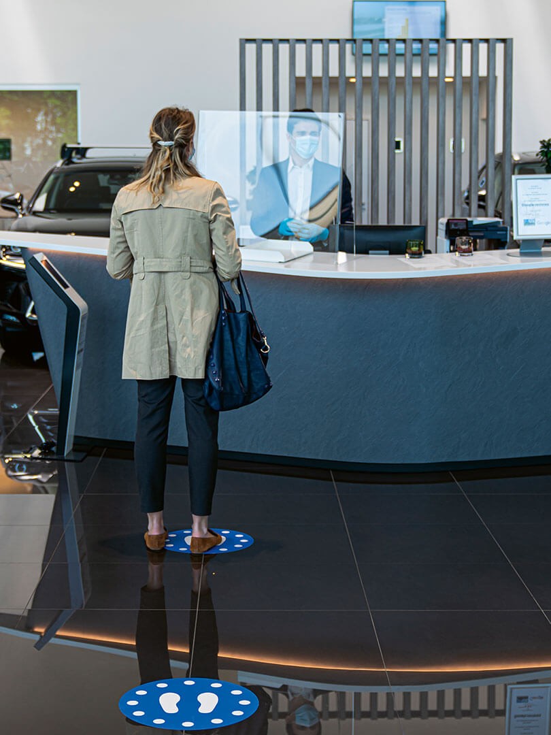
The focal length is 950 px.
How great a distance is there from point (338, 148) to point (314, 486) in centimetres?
151

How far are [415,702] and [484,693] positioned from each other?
0.19 meters

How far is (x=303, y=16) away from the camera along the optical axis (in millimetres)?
9914

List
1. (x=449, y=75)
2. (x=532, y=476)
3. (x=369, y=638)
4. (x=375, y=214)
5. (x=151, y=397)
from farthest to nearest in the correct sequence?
(x=449, y=75)
(x=375, y=214)
(x=532, y=476)
(x=151, y=397)
(x=369, y=638)

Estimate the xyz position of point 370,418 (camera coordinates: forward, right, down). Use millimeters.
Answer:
(4258, 426, 231)

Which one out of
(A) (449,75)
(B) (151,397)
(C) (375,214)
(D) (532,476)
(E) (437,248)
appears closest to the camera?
(B) (151,397)

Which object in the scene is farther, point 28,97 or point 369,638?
point 28,97

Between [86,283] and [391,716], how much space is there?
2.79m

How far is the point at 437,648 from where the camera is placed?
269cm

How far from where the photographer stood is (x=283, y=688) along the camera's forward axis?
2.47 metres

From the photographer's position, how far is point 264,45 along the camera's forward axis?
33.5ft

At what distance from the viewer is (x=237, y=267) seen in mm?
3172

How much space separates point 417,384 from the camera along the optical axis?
4.20m

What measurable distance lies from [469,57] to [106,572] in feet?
27.1

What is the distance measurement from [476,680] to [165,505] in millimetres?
1734

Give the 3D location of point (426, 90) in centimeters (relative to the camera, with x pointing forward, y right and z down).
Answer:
(712, 114, -208)

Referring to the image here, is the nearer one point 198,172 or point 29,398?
point 198,172

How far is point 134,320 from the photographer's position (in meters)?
3.21

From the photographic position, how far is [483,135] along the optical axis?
34.8ft

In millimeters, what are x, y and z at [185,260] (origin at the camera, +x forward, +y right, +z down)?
(3127, -297, -353)

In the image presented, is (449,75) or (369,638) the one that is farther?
(449,75)

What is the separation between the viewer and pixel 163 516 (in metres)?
3.78

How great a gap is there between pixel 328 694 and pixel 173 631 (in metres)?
0.54
